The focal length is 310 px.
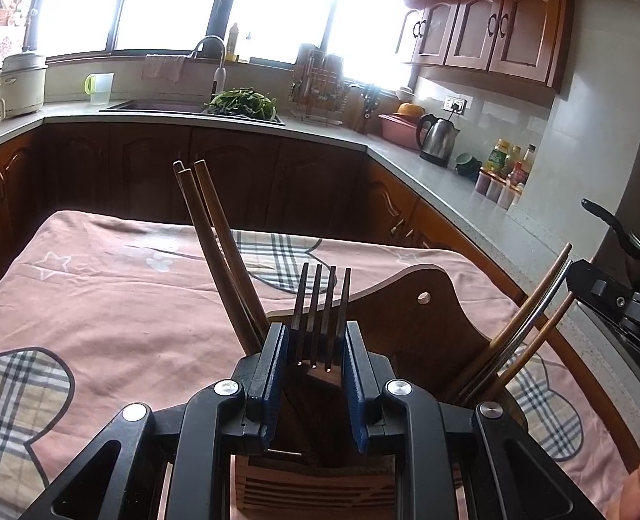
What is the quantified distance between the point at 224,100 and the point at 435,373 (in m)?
1.418

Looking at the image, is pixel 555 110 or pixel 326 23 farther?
pixel 326 23

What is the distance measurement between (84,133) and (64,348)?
3.706ft

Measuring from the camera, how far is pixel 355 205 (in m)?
1.291

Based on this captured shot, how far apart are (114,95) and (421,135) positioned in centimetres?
166.1

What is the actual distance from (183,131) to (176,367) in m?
1.038

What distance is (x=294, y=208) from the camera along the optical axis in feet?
4.329

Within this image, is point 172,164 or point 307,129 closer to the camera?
point 172,164

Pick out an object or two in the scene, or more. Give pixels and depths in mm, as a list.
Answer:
- single wooden utensil holder (316, 481): 114 mm

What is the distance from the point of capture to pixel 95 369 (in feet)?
0.692

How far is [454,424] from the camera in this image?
0.066m

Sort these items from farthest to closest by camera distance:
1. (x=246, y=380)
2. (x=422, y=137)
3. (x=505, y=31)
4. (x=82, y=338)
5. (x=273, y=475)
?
(x=422, y=137)
(x=505, y=31)
(x=82, y=338)
(x=273, y=475)
(x=246, y=380)

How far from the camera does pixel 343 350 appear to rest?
0.372 ft

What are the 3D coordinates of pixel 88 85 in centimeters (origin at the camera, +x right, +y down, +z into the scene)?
(-110.5, -83.4, 98.3)

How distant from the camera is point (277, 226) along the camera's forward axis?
1.356 metres

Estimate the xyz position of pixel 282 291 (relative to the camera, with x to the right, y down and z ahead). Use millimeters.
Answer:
(-47, 39, 384)

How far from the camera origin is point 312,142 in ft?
3.827

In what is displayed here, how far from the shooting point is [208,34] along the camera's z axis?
1352 millimetres
